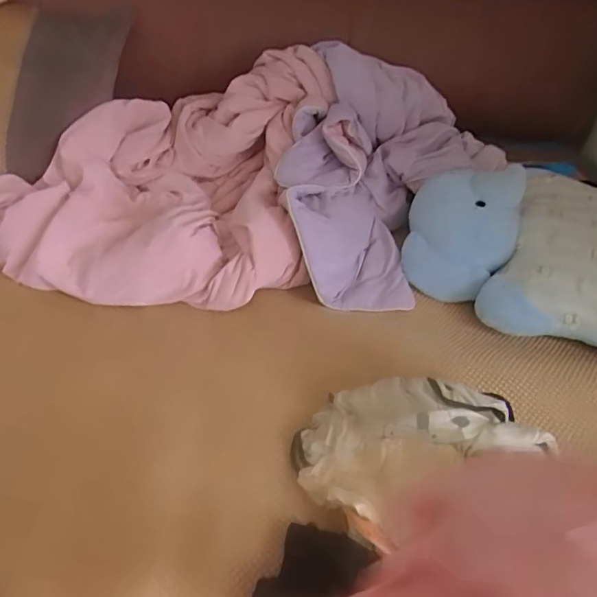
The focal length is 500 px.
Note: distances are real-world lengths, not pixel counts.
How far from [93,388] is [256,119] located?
1.803 ft

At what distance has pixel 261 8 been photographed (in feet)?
3.304

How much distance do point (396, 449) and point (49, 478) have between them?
0.598 metres

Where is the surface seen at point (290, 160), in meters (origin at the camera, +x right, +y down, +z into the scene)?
(-0.014, -0.240, 0.870)

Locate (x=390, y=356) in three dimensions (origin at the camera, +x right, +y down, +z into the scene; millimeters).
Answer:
(136, 86, 739)

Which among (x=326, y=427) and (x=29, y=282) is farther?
(x=29, y=282)

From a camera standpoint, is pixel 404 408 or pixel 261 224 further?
pixel 261 224

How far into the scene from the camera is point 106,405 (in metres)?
0.839

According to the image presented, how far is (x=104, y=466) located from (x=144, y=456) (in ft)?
0.224

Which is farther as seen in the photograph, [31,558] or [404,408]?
[31,558]

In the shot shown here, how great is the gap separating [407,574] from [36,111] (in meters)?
1.072

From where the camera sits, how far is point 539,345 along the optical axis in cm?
73.6

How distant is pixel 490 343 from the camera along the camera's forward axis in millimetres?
749

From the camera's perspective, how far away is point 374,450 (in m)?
0.567

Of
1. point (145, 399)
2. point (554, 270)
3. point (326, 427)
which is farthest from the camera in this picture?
point (145, 399)

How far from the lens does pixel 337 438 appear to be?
0.583 metres

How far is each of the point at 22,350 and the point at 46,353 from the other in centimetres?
3.6

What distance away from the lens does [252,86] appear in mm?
929

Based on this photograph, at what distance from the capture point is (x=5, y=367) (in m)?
0.812

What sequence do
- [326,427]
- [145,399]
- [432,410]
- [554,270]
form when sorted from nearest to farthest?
[432,410], [326,427], [554,270], [145,399]

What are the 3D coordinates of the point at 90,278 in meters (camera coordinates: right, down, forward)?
(-0.303, -0.030, 0.730)

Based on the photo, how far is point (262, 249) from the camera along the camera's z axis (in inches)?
29.88

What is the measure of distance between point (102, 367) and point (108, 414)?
0.269ft
